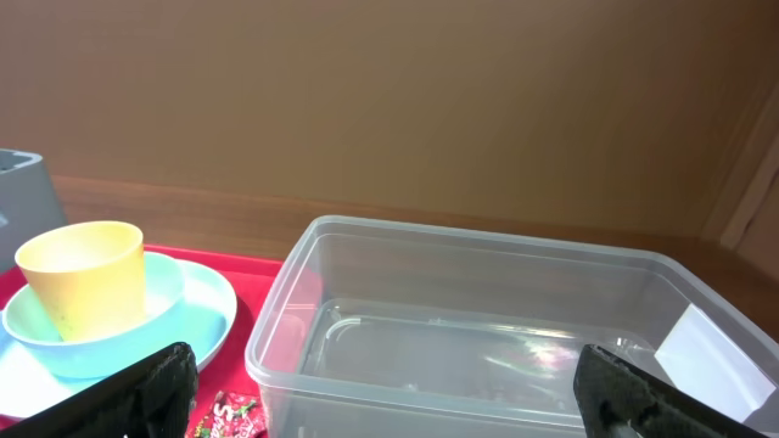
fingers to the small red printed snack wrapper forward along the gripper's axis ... 11.0 cm
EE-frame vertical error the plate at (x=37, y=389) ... 15.5 cm down
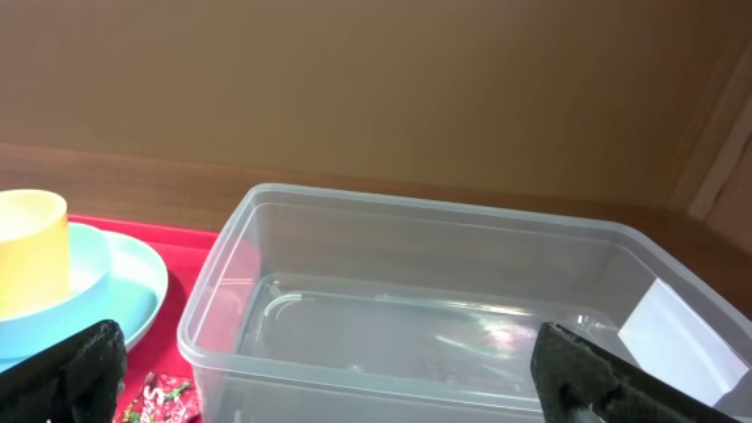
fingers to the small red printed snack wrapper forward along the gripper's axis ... 10.9 cm
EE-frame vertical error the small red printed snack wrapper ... 16.1 cm down
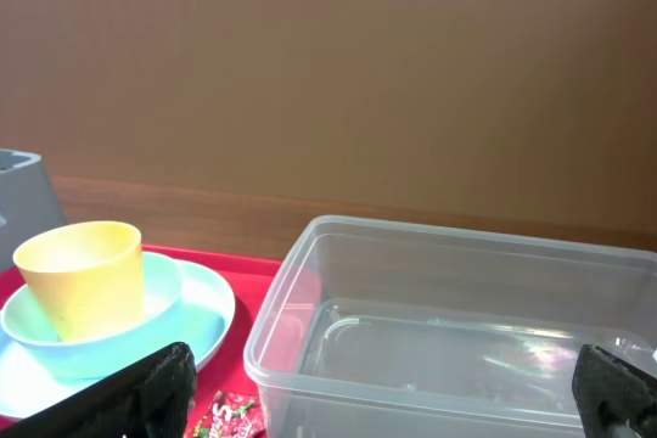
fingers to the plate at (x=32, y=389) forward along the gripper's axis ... 12.8 cm
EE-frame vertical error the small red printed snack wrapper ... 16.1 cm down
